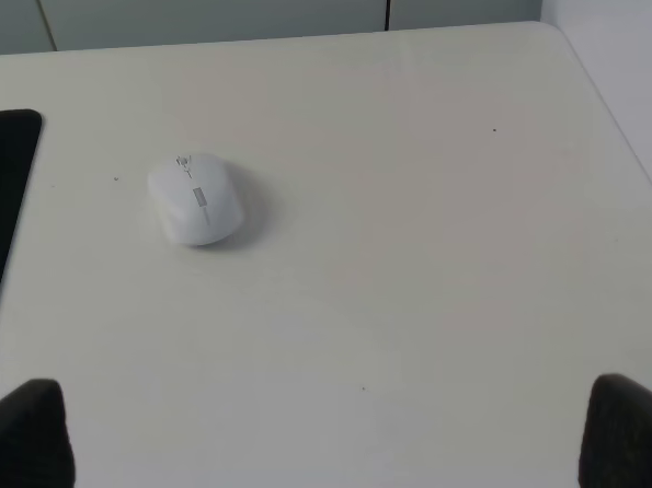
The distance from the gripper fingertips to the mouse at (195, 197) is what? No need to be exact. Close to 14 in.
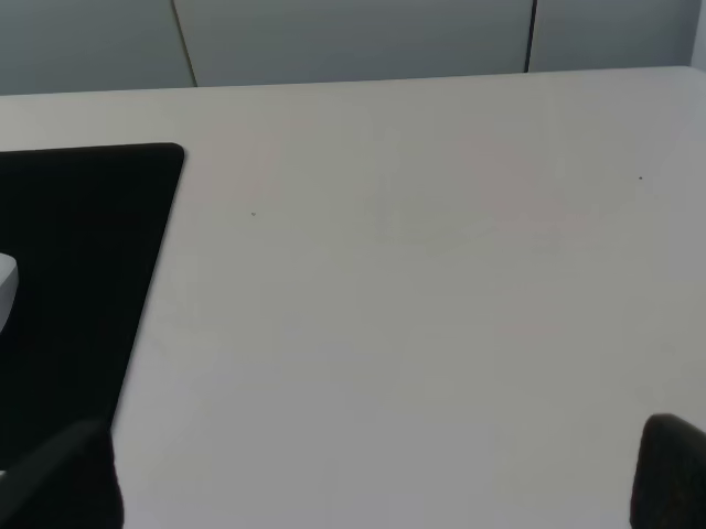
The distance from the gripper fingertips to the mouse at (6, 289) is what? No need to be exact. Close to 17 in.
